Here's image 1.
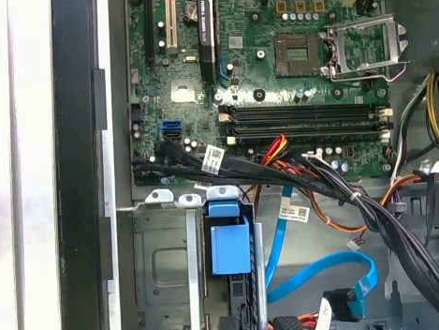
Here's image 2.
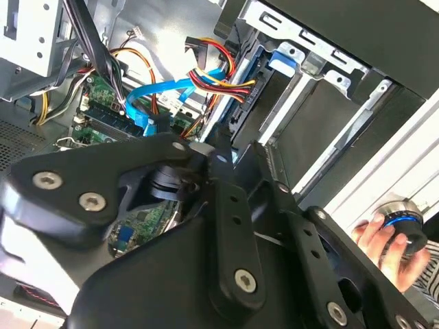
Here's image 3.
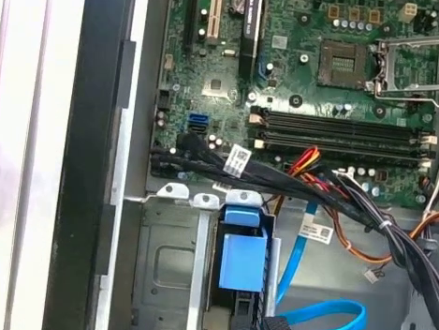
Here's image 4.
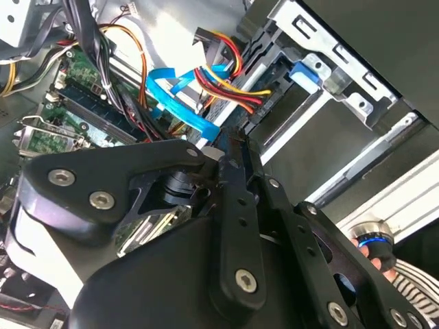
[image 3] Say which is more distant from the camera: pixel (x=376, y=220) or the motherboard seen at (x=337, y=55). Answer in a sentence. The motherboard seen at (x=337, y=55) lies farther out.
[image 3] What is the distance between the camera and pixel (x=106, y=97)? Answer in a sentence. It's 6.7 inches away.
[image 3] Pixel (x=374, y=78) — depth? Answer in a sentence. That's 12.9 inches.
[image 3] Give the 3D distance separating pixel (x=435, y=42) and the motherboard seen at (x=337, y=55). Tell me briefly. roughly 3.2 inches
